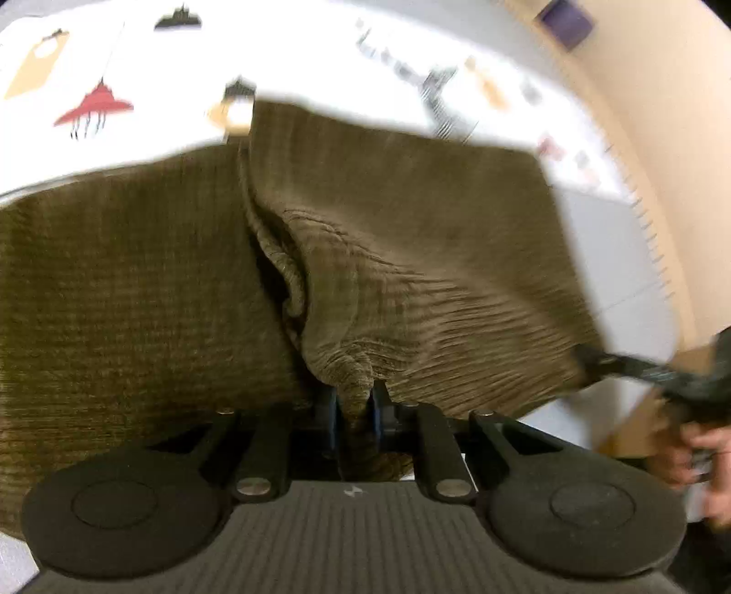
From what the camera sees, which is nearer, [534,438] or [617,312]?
[534,438]

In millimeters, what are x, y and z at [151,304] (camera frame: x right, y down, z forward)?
(-108, -1, 158)

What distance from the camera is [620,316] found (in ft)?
1.407

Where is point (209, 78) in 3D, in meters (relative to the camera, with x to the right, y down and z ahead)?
(-0.131, -0.204, 0.235)

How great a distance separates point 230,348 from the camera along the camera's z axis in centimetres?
16.6

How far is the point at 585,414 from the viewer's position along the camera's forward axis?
335 millimetres

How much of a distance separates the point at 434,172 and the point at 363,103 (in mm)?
150

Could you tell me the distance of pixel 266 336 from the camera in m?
0.167

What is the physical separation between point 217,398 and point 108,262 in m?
0.096

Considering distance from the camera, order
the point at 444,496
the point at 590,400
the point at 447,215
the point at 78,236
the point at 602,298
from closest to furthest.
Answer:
the point at 444,496
the point at 78,236
the point at 447,215
the point at 590,400
the point at 602,298

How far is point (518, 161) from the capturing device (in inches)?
10.14

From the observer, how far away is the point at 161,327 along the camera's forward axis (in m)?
0.159

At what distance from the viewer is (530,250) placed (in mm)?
251

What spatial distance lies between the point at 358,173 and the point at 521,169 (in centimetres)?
17.0

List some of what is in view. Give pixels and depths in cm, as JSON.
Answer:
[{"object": "white printed runner", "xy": [320, 50], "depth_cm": 29.9}]

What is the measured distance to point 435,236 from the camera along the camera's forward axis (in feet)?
0.653

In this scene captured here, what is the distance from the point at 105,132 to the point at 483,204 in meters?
0.296

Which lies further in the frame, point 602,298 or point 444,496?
point 602,298
